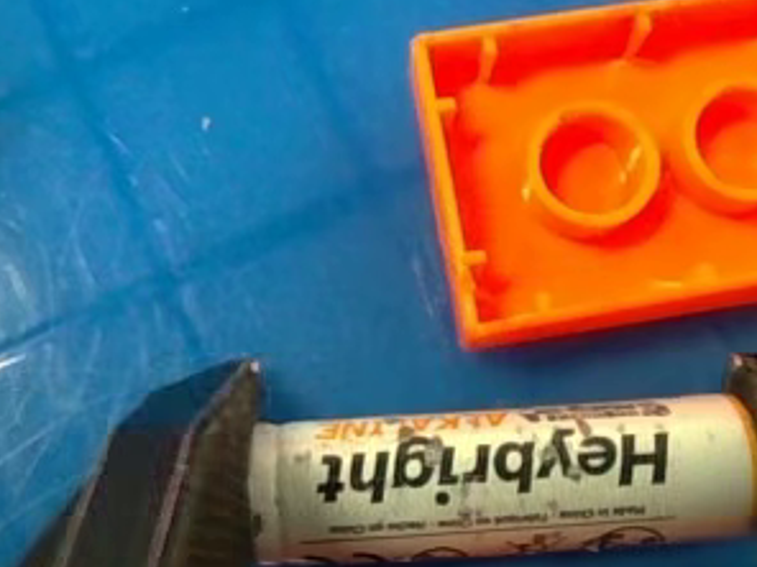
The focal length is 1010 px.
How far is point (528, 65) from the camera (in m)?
0.106
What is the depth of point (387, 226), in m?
0.114
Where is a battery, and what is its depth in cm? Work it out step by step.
Location: (505, 489)
Opposite edges: (500, 410), (510, 553)
Size in the image = sqrt((510 - 500)^2 + (553 - 410)^2) = 143 px
Physical size: about 1.4 cm
Depth = focal length * physical size / size in the image = 1010 * 1.4 / 143 = 9.9 cm
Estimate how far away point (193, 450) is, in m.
0.077
